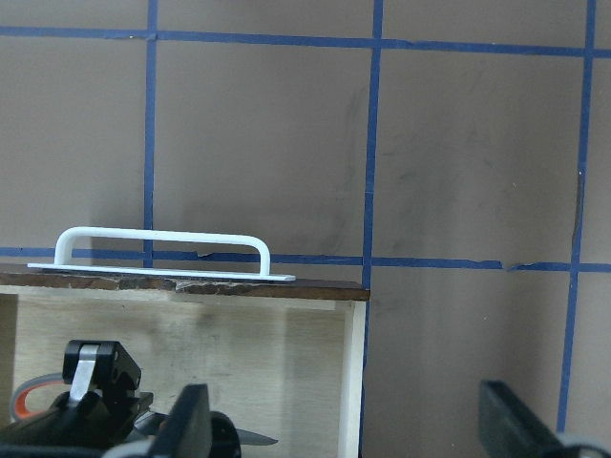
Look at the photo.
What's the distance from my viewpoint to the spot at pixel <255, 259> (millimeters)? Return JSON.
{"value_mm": 494}

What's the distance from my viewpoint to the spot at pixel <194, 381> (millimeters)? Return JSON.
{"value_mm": 379}

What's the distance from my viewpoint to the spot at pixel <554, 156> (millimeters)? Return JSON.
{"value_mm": 494}

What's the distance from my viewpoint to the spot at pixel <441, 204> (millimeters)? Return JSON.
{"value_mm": 495}

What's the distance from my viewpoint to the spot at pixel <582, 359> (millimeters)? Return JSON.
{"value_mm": 511}

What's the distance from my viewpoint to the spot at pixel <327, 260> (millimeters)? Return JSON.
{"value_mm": 496}

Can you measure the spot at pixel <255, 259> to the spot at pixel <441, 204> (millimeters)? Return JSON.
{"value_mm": 217}

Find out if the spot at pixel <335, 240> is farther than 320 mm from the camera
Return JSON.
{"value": true}

